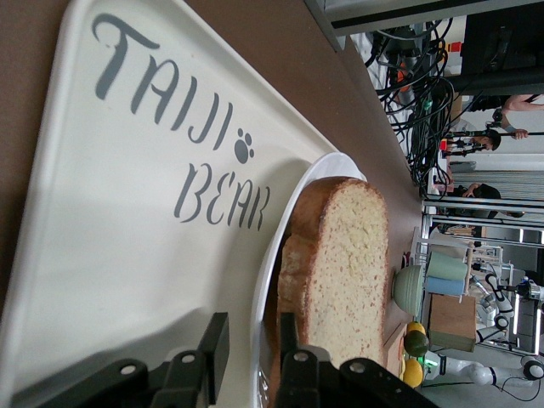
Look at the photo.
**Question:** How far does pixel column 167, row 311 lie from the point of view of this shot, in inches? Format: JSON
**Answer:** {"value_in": 5.7}

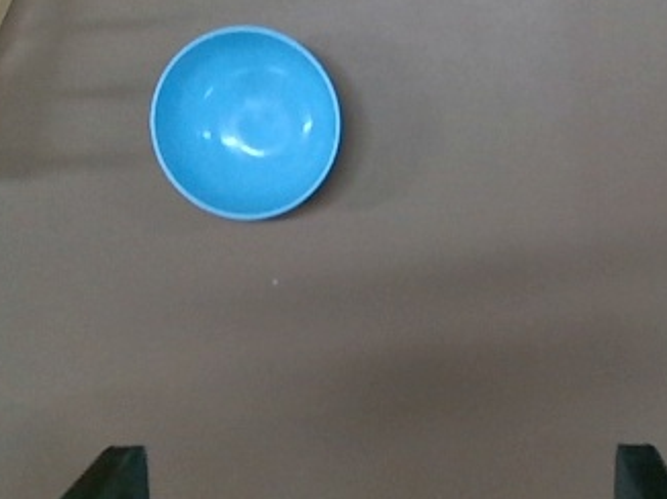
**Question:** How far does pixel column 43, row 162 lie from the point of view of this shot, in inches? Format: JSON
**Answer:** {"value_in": 25.3}

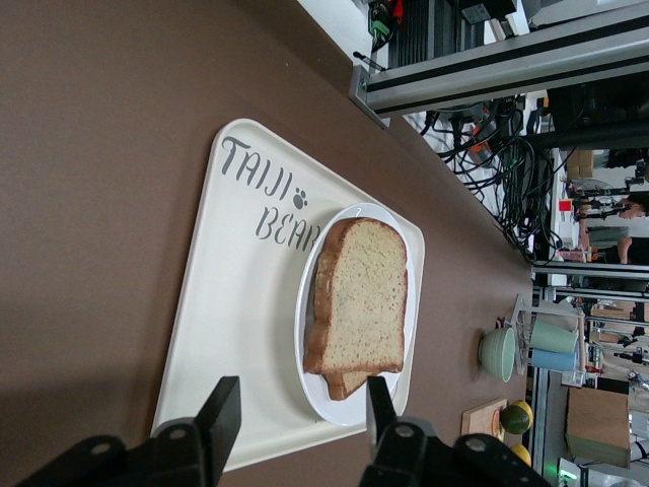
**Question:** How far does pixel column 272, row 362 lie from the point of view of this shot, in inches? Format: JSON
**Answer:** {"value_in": 13.4}

